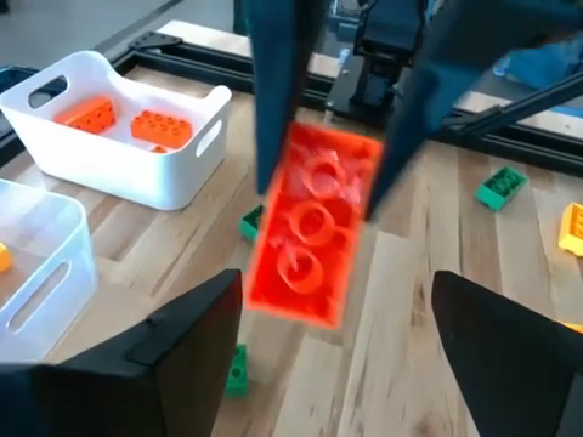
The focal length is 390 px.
### Looking at this photo, what's the depth of the spot at pixel <392, 23>?
18.0 inches

### Please compare the spot at pixel <281, 243> and the spot at pixel <98, 198> and say which is nearer to the camera.
the spot at pixel <281, 243>

### So which is further, the spot at pixel <320, 220> or the spot at pixel <140, 243>?
the spot at pixel <140, 243>

### How much distance separates the camera from the spot at pixel <518, 35>?
4.1 inches

### is the spot at pixel <552, 389> further away than 4 inches from cam
no

### what is distance between the spot at pixel <518, 35> and the spot at pixel <98, 198>
15.9 inches

